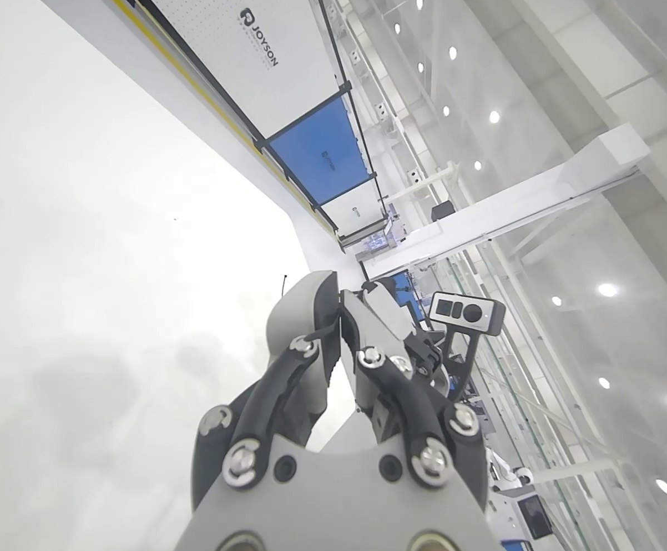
- Which has more distance from the camera: the spot at 562,25 or the strap located at 321,335?
= spot at 562,25
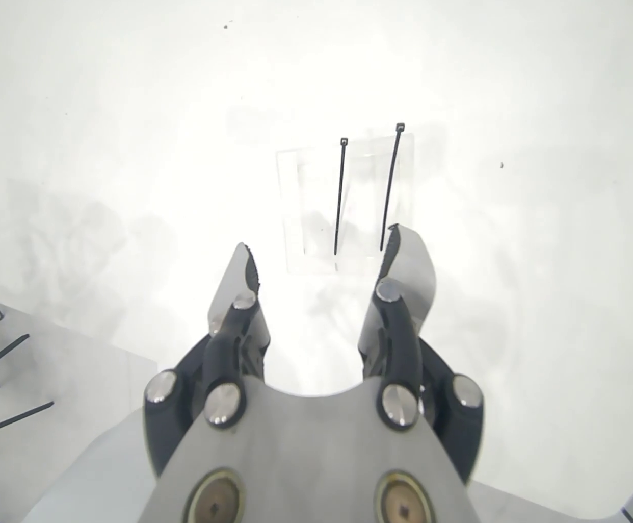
- Which has more distance from the camera: the spot at 318,126 or the spot at 548,457?
= spot at 548,457
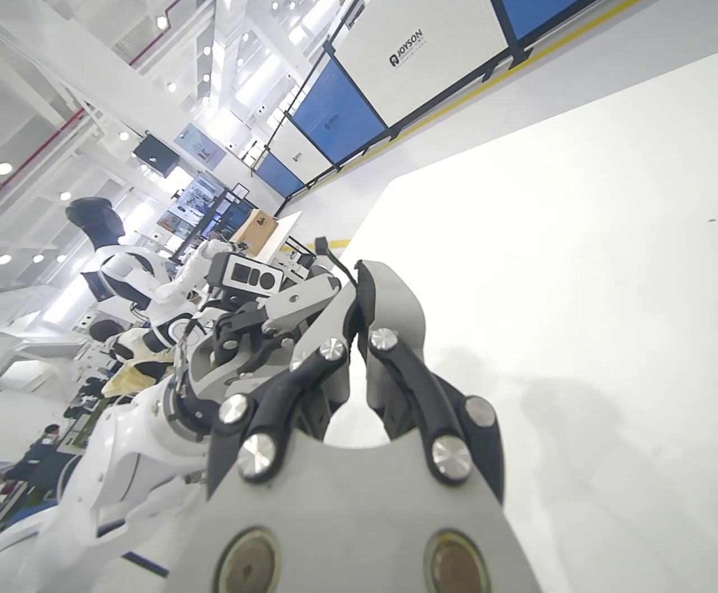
- Which has more distance from the camera: the spot at 203,138 or the spot at 449,76?
= spot at 203,138
